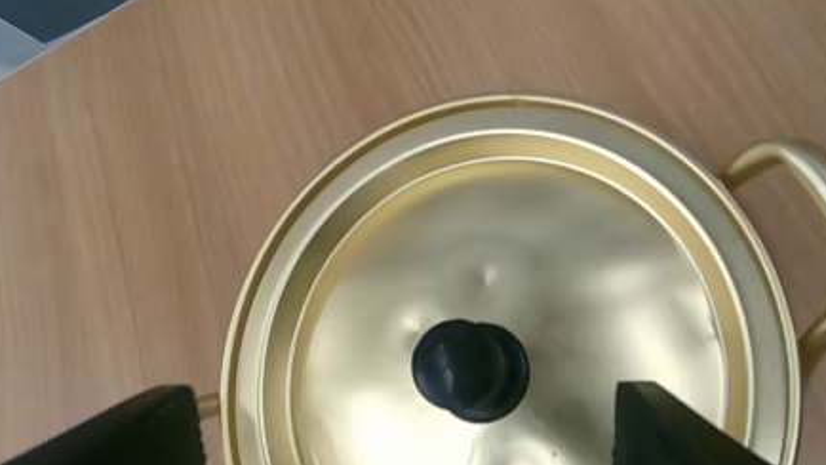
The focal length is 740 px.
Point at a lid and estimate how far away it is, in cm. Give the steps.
Position in the image: (505, 258)
Edges: (225, 389), (796, 389)
Size in pixels = 796 - 225 = 571 px
True size: about 17.3 cm
Depth = focal length * true size / size in pixels = 740 * 17.3 / 571 = 22.4 cm
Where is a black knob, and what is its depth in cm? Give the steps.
Position in the image: (467, 366)
Edges: (450, 410), (492, 325)
Size in pixels = sqrt((492 - 450)^2 + (410 - 325)^2) = 95 px
True size: about 2.4 cm
Depth = focal length * true size / size in pixels = 740 * 2.4 / 95 = 18.7 cm
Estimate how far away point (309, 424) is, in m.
0.239
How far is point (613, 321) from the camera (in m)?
0.219
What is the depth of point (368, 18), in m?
0.354
